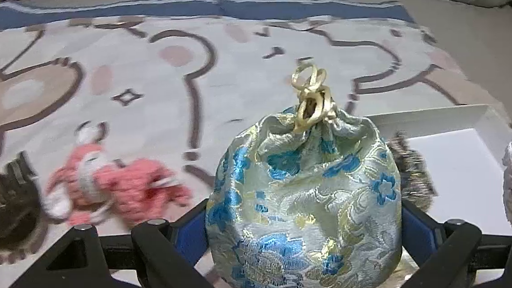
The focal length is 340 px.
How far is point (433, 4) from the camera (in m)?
0.822
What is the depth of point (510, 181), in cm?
18.2
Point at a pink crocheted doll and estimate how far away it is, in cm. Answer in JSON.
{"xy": [140, 188], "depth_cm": 23.8}
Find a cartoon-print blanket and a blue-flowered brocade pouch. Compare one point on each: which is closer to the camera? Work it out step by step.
Cartoon-print blanket: at (168, 89), depth ≈ 37.9 cm
Blue-flowered brocade pouch: at (303, 215), depth ≈ 11.5 cm
Compare the depths: 11.5 < 37.9
Answer: blue-flowered brocade pouch
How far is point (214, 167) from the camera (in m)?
0.331
